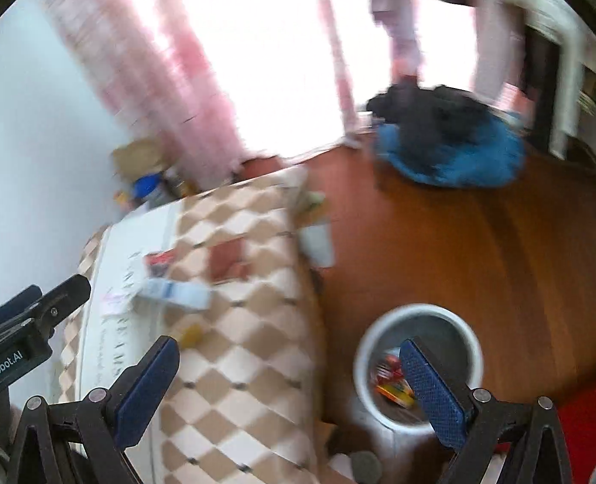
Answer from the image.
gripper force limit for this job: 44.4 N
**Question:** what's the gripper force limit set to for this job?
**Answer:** the gripper force limit is set to 44.4 N.

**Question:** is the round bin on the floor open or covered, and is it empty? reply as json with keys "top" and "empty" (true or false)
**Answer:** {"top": "open", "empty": false}

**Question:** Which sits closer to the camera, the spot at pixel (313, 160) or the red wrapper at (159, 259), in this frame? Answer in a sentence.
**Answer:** The red wrapper at (159, 259) sits closer.

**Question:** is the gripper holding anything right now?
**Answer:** no, nothing

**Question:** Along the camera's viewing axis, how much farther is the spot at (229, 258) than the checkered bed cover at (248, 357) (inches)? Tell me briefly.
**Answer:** Around 3.3 in deeper.

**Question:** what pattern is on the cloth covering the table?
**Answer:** brown and white diamond checks

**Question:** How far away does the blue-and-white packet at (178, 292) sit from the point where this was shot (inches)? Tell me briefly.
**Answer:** Looks like 14.6 in.

